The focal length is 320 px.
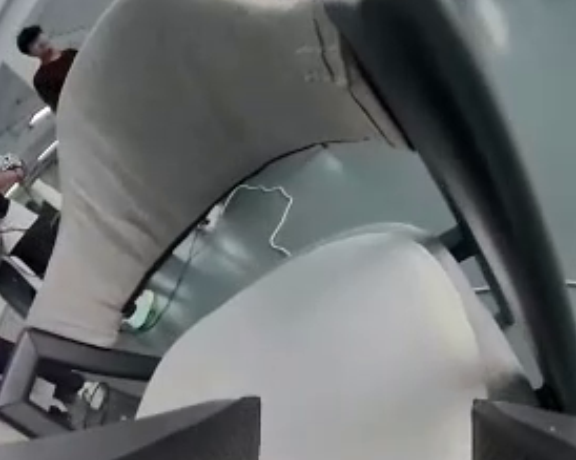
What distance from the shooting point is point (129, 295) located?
43.1 centimetres

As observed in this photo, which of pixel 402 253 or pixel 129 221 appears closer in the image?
pixel 402 253

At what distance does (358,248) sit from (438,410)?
15.7 centimetres

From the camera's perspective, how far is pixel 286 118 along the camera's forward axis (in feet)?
0.93

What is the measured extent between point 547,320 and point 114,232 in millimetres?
466

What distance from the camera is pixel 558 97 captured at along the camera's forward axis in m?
0.72

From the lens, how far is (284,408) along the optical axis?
238mm

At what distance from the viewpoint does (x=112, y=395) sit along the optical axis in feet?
3.36

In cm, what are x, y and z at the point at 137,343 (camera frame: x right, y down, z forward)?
(-89.7, 64.2, 179.9)

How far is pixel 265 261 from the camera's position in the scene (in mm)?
1268

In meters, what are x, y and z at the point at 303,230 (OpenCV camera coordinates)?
(0.057, -0.001, 1.198)

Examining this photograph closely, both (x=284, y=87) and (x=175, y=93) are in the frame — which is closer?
(x=284, y=87)

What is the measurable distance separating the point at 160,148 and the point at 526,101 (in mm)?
1055

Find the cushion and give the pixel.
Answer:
(324, 389)

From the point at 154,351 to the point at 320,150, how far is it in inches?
51.66

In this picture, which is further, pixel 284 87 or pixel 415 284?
pixel 284 87

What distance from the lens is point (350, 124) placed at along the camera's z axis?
226mm

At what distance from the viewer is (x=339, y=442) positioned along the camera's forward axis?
0.621 feet
